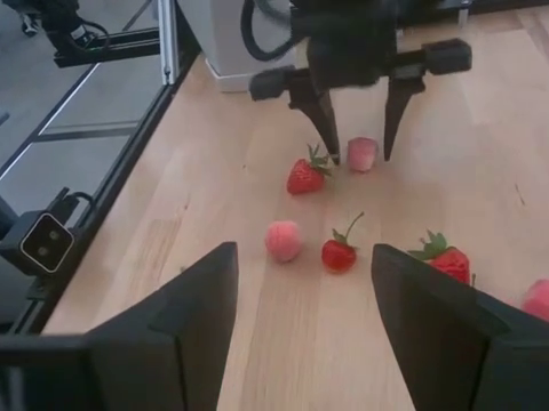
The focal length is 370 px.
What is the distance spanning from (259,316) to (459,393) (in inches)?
9.07

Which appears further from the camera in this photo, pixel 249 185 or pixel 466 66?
pixel 249 185

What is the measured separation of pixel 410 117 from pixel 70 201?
0.373m

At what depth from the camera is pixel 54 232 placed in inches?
13.54

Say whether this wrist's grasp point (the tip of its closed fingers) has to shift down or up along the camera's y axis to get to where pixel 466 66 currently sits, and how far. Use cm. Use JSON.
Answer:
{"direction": "up", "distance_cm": 12.7}

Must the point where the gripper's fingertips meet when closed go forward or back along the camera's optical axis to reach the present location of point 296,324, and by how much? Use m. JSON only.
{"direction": "forward", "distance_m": 0.166}

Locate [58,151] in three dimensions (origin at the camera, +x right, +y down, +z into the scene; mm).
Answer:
(-1276, -321, 2175)

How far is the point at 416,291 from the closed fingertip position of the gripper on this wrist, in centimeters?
3.6

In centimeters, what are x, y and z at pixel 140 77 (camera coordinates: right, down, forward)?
(-96.1, -91.9, 263.4)

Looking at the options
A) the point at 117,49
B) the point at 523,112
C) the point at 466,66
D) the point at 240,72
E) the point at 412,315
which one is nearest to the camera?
the point at 412,315

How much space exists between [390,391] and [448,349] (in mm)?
193

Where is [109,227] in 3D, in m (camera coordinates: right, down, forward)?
(-0.174, 0.023, 0.388)

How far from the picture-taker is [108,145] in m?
2.094

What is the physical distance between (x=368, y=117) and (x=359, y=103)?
3.1 cm

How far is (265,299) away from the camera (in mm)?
295

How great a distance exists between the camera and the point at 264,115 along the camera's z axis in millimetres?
463

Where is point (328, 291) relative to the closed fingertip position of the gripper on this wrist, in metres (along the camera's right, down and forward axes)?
(0.032, 0.049, 0.180)

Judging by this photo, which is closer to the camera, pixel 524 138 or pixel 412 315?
pixel 412 315

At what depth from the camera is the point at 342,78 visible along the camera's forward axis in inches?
10.98

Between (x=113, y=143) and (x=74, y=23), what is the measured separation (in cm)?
151.8

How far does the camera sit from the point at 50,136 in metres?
2.317

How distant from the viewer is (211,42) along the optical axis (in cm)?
47.2

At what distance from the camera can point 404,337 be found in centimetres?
8.5

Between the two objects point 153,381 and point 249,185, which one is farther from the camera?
point 249,185

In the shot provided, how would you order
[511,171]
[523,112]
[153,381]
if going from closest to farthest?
[153,381] < [511,171] < [523,112]

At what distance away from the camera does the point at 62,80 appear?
2912mm

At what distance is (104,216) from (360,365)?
12.07 inches
